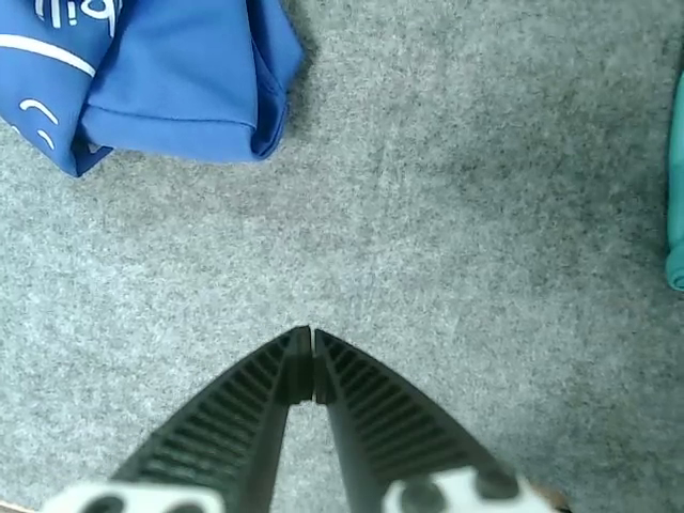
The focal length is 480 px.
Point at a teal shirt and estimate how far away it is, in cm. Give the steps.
Pixel: (675, 203)
Edges: (674, 97), (674, 289)
Apparent size = 289 − 97 = 192 px
True size ≈ 8.6 cm
Depth = focal length × true size ÷ apparent size = 480 × 8.6 ÷ 192 = 21.5 cm
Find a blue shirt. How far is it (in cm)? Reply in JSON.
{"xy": [171, 75], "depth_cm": 19.5}
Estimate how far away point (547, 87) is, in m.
0.22
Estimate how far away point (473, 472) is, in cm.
7.6
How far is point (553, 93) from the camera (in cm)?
22.3
